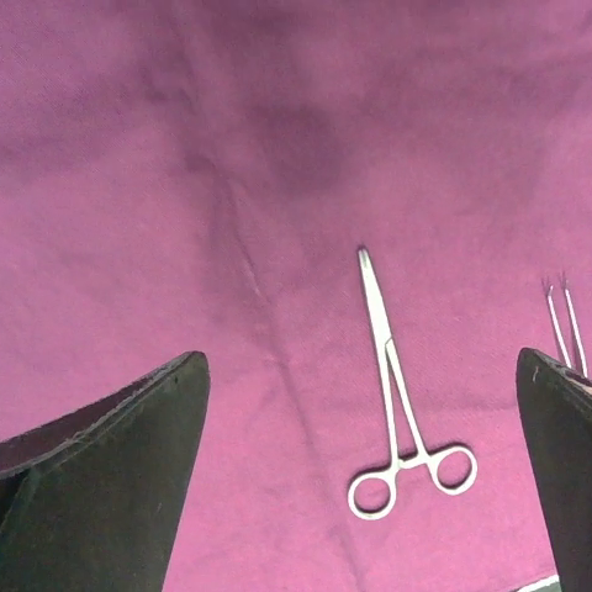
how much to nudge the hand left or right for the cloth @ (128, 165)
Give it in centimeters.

left 8.4 cm

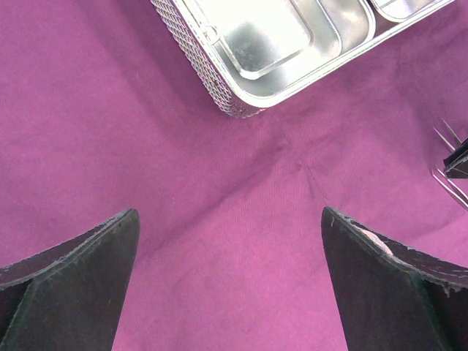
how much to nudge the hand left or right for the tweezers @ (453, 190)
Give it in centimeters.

right 25.0 cm

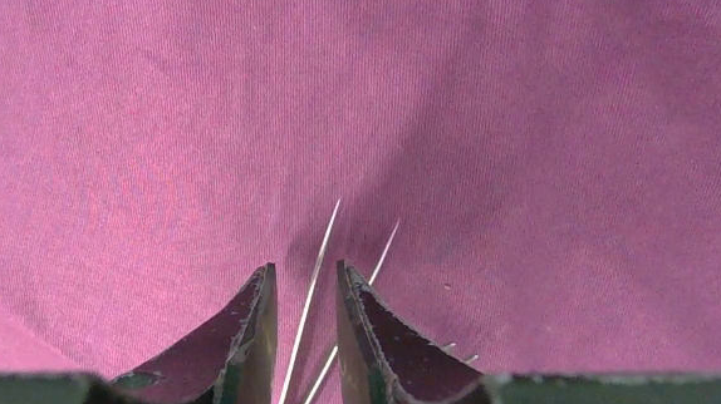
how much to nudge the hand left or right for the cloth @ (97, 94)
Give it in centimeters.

left 5.7 cm

